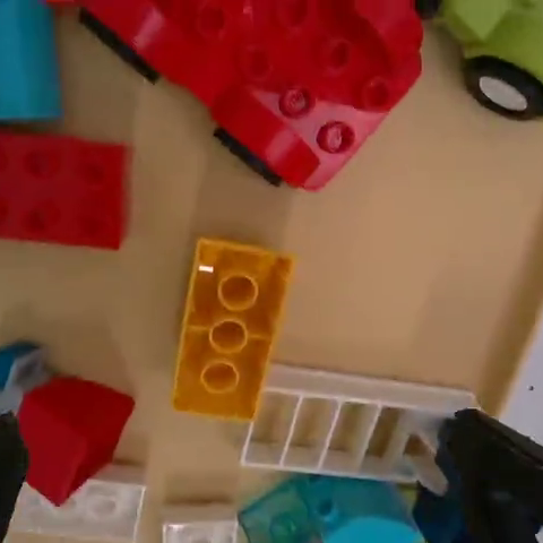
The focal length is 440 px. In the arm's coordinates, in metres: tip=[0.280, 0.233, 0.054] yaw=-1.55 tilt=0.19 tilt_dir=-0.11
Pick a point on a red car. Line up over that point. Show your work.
Red car: at (296, 78)
Spot straight below the gripper: (234, 328)
Offset right in the image ~ 0.019 m
Offset up in the image ~ 0.080 m
Image right, in the arm's axes = (cos(yaw), sin(yaw)) = (cos(-1.55), sin(-1.55)) = (0.021, -1.000)
Image up, in the arm's axes = (-sin(yaw), cos(yaw)) = (1.000, 0.021)
Move = offset right * image right + offset up * image up = 0.019 * (0.021, -1.000) + 0.080 * (1.000, 0.021) = (0.080, -0.017) m
Target = tip + move = (0.280, 0.233) + (0.080, -0.017) = (0.360, 0.216) m
Distance to move = sqrt(0.080**2 + (-0.017)**2) = 0.082 m
Lined up before moving (within 0.02 m)? 0.082 >= 0.02, so no
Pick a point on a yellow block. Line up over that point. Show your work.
Yellow block: at (239, 282)
Spot straight below the gripper: (234, 328)
Offset right in the image ~ 0.001 m
Offset up in the image ~ 0.017 m
Image right, in the arm's axes = (cos(yaw), sin(yaw)) = (cos(-1.55), sin(-1.55)) = (0.021, -1.000)
Image up, in the arm's axes = (-sin(yaw), cos(yaw)) = (1.000, 0.021)
Move = offset right * image right + offset up * image up = 0.001 * (0.021, -1.000) + 0.017 * (1.000, 0.021) = (0.017, -0.001) m
Target = tip + move = (0.280, 0.233) + (0.017, -0.001) = (0.297, 0.232) m
Distance to move = sqrt(0.017**2 + (-0.001)**2) = 0.017 m
Lined up before moving (within 0.02 m)? 0.017 < 0.02, so yes
